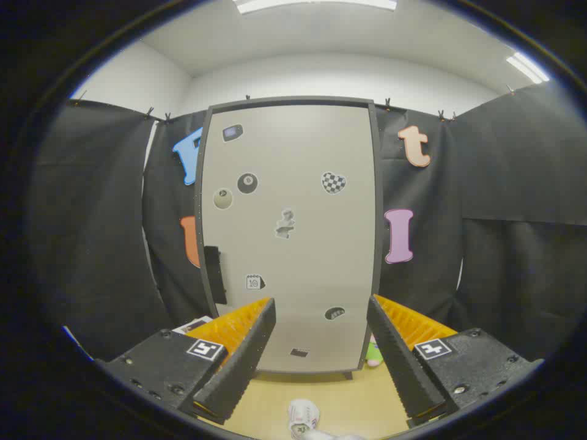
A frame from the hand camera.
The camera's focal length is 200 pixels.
What's the camera's distance to the dark handle near (214, 275) (centimeters)?

38.2 cm

distance camera the shut shoe cabinet door near (289, 236)
In centimeters, please.

36.1 cm

How far is the surface at (474, 289) from me, looking through this camera (centimeters)?

64.6 cm

Identify the one closer to the camera: the surface at (395, 150) or the surface at (370, 199).

the surface at (370, 199)

Range to the surface at (231, 258) (centimeters)?

37.5 cm

In this picture, how far from the camera is the surface at (351, 243) (centimeters)?

35.2 cm

How far does the camera sit from the surface at (255, 245) (centimeters)?

36.8 cm

Please report the distance between the lens and the surface at (282, 363). In centimeters, please.

39.8 cm

